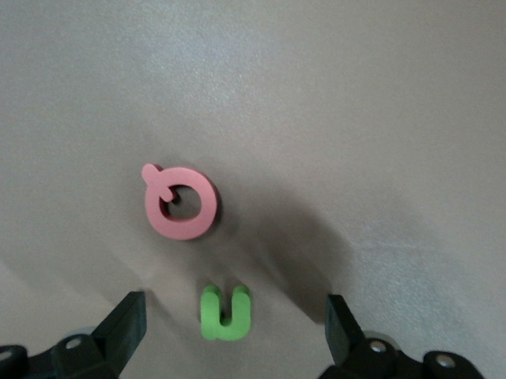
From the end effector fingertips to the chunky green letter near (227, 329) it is 0.020 meters.
